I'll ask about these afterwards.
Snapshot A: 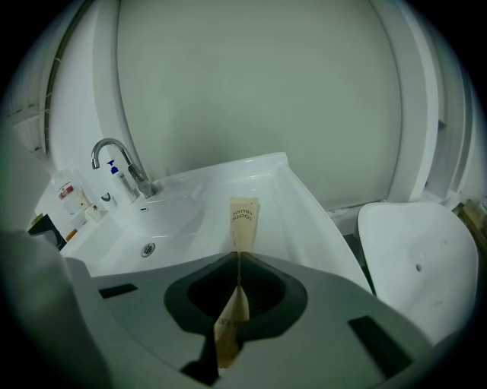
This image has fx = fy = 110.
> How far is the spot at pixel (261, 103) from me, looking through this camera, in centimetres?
Approximately 36.9 centimeters
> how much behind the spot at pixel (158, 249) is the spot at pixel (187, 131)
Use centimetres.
Approximately 11.3 centimeters
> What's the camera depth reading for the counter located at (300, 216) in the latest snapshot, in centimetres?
Approximately 16.4 centimeters
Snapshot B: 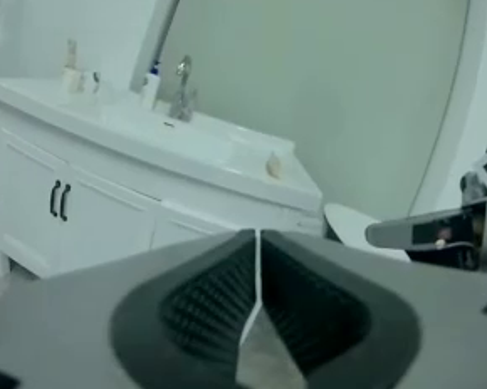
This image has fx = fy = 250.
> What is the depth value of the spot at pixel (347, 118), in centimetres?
Approximately 114.9 centimeters
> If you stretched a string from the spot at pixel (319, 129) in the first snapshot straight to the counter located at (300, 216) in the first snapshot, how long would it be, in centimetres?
Approximately 44.4 centimeters
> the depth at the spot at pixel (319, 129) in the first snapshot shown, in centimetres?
Approximately 38.9 centimeters
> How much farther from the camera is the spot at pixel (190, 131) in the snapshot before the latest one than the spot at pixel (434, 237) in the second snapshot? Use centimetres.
24.1 centimeters
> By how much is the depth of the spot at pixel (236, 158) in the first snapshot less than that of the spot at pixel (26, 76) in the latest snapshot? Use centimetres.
52.9 centimeters
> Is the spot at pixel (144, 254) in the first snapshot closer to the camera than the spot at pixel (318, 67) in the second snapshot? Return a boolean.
True
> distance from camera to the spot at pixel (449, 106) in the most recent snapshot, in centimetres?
Approximately 107.9 centimeters
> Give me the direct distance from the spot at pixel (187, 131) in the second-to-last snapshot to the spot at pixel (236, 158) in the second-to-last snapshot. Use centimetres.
Approximately 25.8 centimeters
